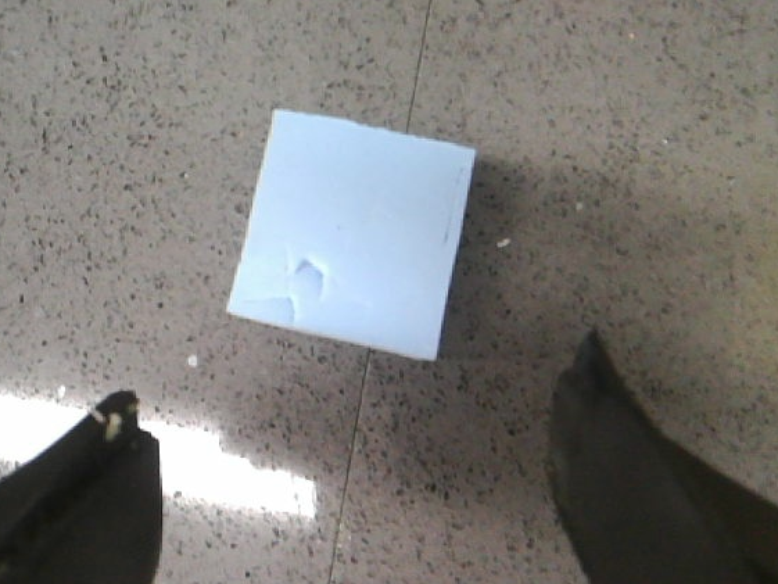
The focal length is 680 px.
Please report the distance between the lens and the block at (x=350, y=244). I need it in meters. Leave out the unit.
0.193

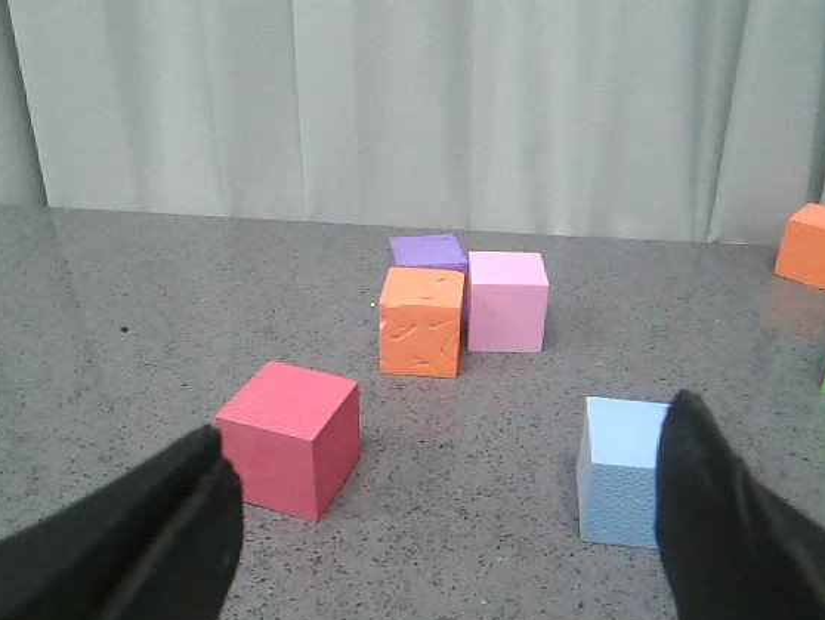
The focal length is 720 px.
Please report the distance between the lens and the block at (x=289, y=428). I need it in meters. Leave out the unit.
0.399

